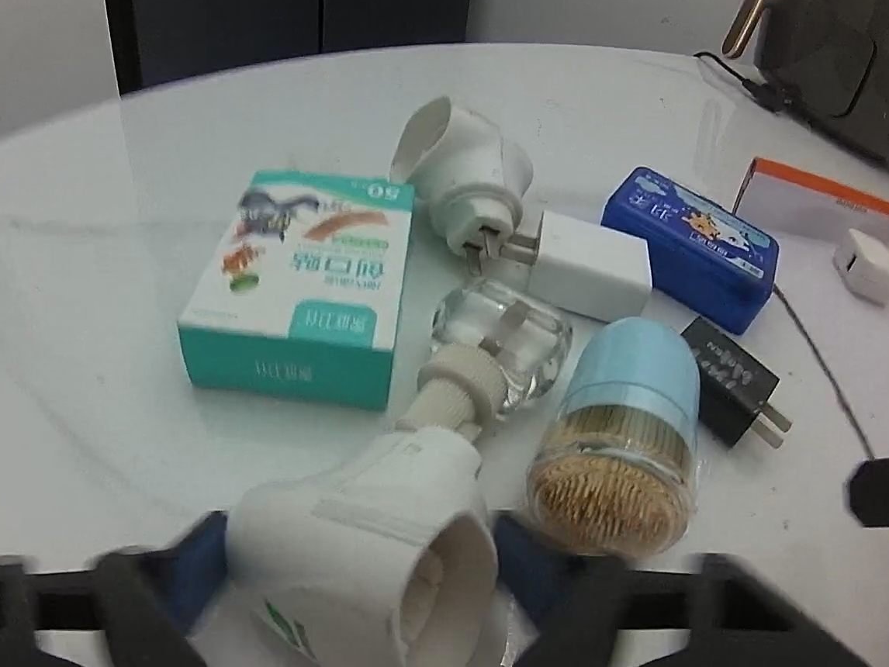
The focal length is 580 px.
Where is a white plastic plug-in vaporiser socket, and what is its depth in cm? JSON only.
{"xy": [368, 562], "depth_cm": 10.3}
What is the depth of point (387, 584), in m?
0.100
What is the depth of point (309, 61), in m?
0.411
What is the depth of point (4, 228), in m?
0.261
